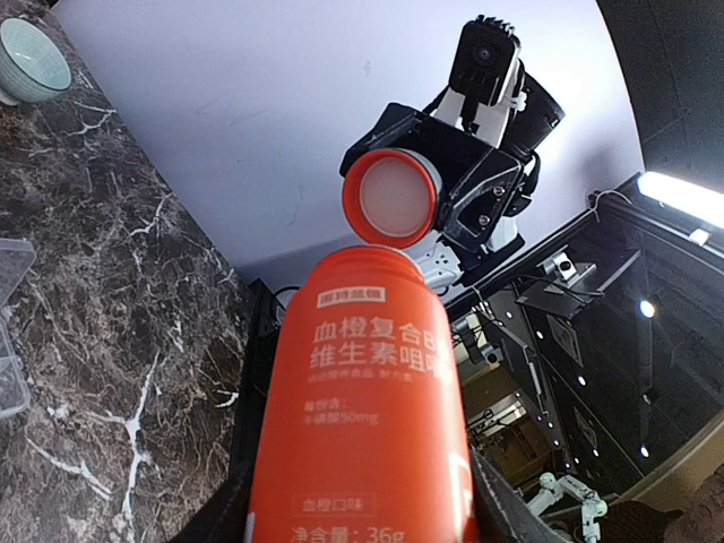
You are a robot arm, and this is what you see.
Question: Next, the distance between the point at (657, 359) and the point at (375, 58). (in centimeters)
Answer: approx. 431.8 cm

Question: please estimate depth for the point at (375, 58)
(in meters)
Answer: approx. 0.614 m

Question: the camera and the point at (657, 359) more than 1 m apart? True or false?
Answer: true

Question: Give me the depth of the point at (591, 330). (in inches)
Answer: approx. 174.7 in

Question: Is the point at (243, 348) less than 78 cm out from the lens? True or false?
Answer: true

